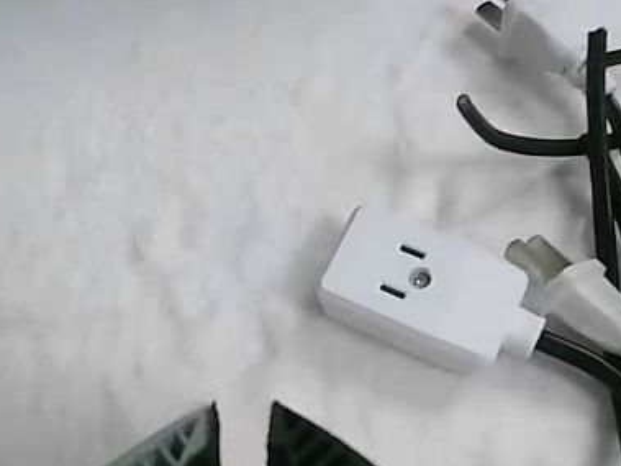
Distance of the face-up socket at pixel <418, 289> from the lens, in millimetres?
I'd estimate 193 mm.
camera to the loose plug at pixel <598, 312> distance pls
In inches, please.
The camera is 7.3 in from the loose plug at pixel <598, 312>.
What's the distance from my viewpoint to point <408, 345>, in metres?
Point <408, 345> sits about 0.199 m away.
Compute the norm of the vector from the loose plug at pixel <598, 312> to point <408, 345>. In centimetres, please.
Looks like 4.7 cm.
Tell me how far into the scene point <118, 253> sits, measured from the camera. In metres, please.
Roughly 0.234 m from the viewpoint.
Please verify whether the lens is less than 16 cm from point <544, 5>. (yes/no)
No
